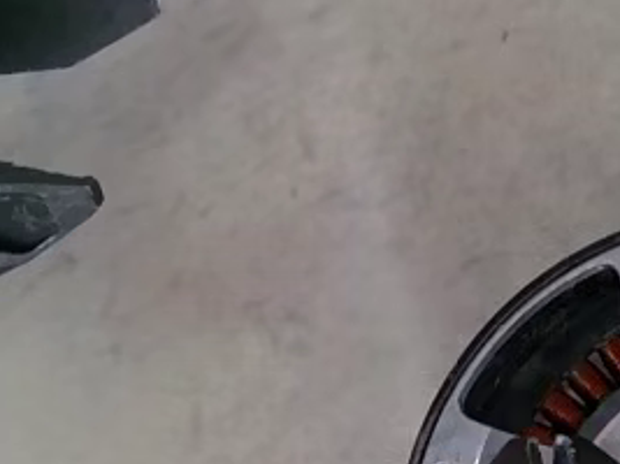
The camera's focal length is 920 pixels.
From this vantage point, how far off is the point at (142, 448)? Answer: It's about 8.3 inches away.
Tell me if the point at (321, 33) is nearer to the camera than 21 inches. Answer: Yes
Which one is more distant from the lens: the point at (560, 3) or the point at (152, 133)? Answer: The point at (152, 133) is farther.
Say the depth of the point at (182, 462). Answer: About 7.9 inches from the camera.
How far is the point at (182, 462) from the point at (270, 191)? Answer: Roughly 2.5 inches.
The point at (379, 80) is how far from the camera? Answer: That's 8.2 inches.
The point at (270, 191) is how far from the camera? Answer: Roughly 8.4 inches from the viewpoint.
How far is the point at (142, 448) to the point at (379, 80)? Answer: I get 3.9 inches.
